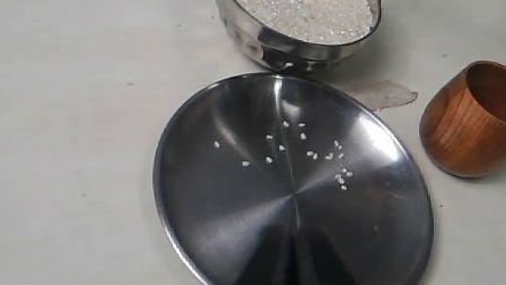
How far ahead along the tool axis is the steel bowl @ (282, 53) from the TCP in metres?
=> About 0.311m.
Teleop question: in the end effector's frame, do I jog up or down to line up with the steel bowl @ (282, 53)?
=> Down.
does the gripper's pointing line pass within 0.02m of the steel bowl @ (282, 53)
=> Nope.
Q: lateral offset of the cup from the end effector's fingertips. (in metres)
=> 0.145m to the right.
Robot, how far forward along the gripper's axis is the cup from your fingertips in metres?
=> About 0.294m.
